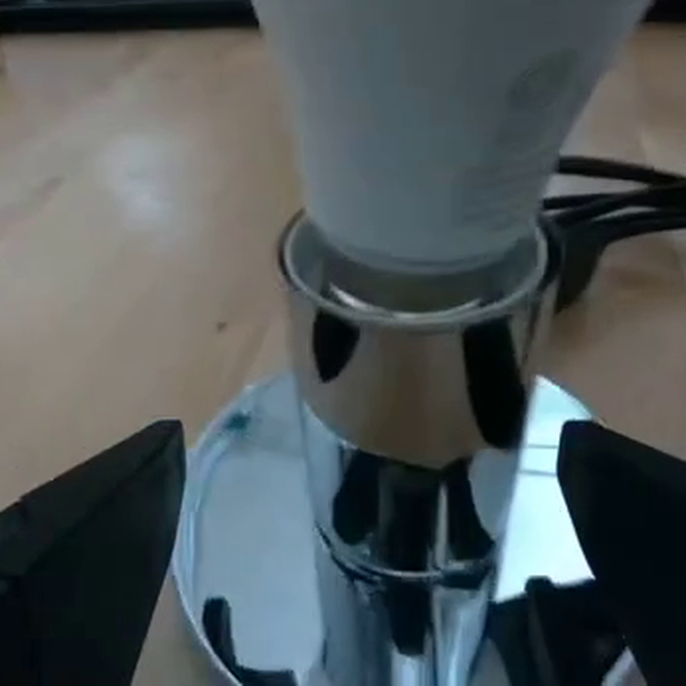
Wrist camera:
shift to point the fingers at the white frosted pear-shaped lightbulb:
Right: 0.2 centimeters and up: 5.9 centimeters
